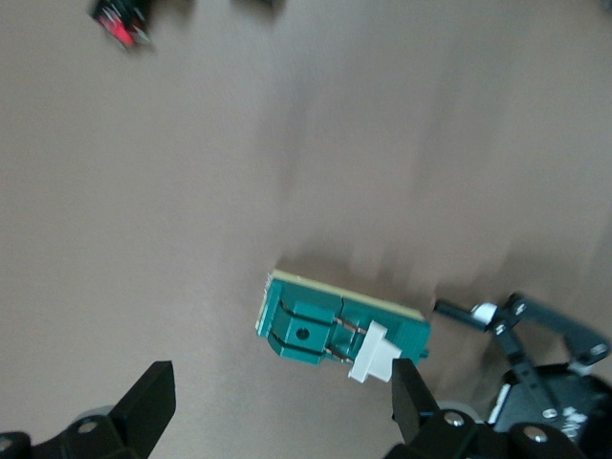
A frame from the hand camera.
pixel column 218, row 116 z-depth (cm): 26
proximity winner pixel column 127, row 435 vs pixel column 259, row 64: pixel column 127, row 435
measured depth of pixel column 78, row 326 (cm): 29
